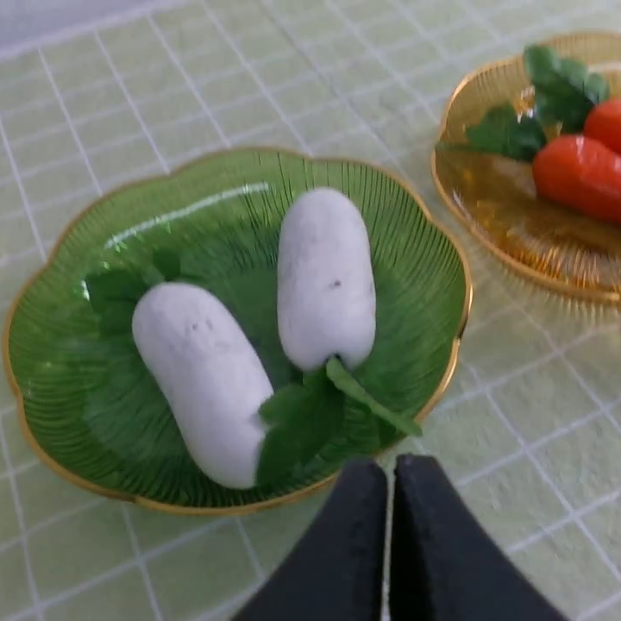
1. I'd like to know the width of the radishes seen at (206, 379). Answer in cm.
4.9
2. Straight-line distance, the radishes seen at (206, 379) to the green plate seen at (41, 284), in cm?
13.7
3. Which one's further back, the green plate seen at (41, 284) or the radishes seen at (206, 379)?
green plate
